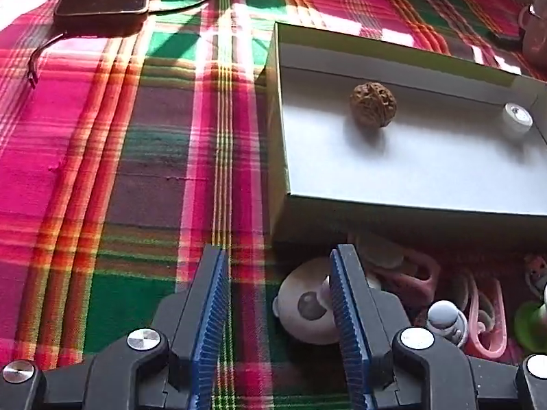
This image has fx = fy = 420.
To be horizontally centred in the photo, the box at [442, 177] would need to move left.
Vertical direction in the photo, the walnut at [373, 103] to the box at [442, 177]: down.
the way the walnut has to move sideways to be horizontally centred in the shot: left.
